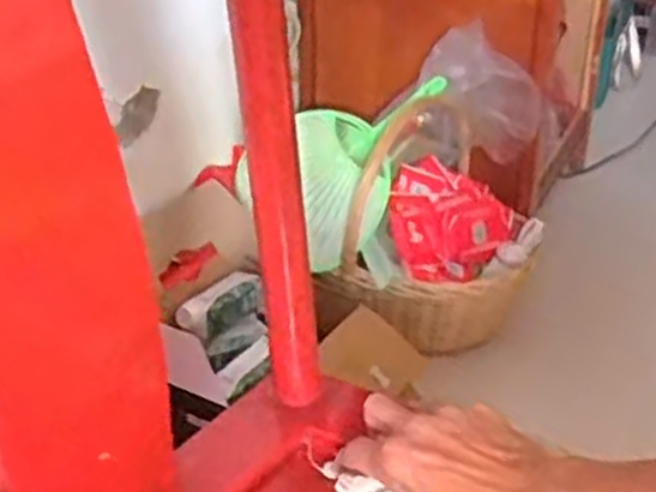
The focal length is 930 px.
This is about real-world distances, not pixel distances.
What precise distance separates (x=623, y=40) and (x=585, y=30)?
552 mm

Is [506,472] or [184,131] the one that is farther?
[184,131]

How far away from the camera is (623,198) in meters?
1.90

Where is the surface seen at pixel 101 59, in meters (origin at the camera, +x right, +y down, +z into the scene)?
(-0.294, -0.242, 1.210)

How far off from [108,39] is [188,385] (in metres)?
0.47

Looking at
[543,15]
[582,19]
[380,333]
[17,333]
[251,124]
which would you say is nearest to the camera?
[17,333]

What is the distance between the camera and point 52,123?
1.460ft

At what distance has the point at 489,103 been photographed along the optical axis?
4.567 feet

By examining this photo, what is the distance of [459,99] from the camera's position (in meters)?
1.39

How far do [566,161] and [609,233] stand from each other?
0.17 meters

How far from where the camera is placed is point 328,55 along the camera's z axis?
1642 mm

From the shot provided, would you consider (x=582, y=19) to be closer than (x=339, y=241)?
No

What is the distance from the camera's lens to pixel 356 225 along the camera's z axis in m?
1.33

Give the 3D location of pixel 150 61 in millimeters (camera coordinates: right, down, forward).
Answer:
(-236, -244, 1239)

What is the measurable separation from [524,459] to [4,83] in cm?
31.9

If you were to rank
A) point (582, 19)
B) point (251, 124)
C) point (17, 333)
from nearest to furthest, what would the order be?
1. point (17, 333)
2. point (251, 124)
3. point (582, 19)

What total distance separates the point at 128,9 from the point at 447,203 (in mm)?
524

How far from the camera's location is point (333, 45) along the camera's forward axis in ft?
5.30

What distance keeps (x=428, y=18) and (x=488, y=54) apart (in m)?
0.13

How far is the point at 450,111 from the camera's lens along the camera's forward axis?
140.0cm

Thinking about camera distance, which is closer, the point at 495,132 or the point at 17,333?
the point at 17,333

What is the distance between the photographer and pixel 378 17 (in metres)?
1.52

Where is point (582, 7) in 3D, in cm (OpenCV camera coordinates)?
(50.0, -46.8, 184.1)
